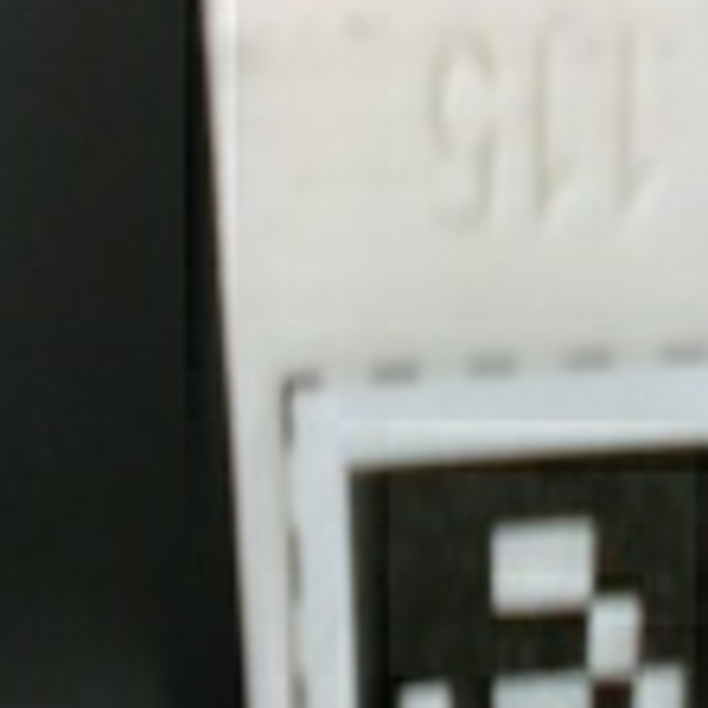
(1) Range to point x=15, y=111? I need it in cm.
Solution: approximately 8 cm
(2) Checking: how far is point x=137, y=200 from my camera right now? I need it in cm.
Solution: approximately 8 cm
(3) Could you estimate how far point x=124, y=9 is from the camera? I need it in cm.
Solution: approximately 8 cm
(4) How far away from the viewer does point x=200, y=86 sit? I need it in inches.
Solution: approximately 3 in
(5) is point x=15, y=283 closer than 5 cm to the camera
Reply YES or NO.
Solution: NO
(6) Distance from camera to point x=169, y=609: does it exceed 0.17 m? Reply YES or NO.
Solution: NO
